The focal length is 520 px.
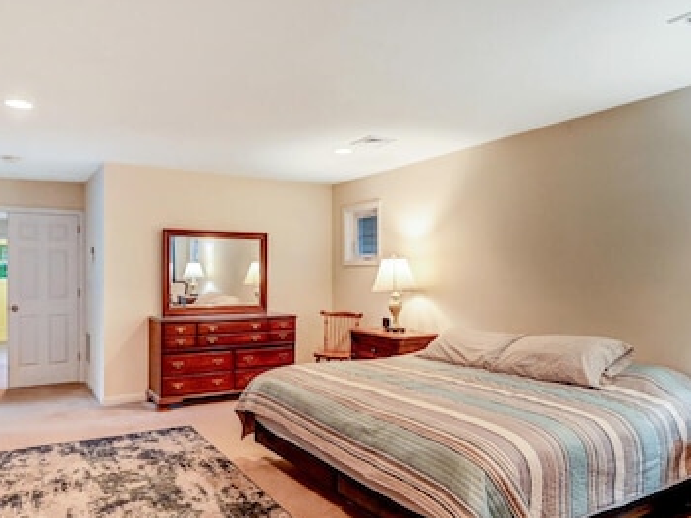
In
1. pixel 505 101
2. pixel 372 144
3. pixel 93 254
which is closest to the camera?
pixel 505 101

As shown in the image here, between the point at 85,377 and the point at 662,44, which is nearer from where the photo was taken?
the point at 662,44

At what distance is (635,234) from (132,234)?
165 inches

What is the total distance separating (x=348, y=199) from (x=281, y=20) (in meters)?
3.88

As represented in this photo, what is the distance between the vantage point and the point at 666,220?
11.5 ft

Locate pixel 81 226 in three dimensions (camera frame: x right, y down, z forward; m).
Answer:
(-3.21, -0.39, 5.89)

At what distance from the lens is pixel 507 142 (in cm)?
441

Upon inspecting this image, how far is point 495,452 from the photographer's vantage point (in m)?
2.13

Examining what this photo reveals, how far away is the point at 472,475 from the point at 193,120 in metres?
2.92

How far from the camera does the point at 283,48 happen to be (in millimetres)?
2592

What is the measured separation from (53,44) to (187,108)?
1071 mm

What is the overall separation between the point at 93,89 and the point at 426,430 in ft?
8.73

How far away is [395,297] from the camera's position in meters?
5.16

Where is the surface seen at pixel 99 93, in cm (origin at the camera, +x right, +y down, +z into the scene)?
(-152, -102, 304)

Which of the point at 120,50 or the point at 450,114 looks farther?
the point at 450,114

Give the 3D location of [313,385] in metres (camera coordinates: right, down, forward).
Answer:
(-0.21, 0.77, 3.12)

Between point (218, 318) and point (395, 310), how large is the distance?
175 centimetres

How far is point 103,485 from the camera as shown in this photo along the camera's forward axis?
2.96m

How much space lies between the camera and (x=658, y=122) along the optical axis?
3.57 m

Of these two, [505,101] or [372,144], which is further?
[372,144]

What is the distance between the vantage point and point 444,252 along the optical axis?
4917 mm

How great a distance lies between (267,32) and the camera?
242 cm

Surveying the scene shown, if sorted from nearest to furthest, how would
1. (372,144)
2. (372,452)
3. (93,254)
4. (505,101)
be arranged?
(372,452), (505,101), (372,144), (93,254)
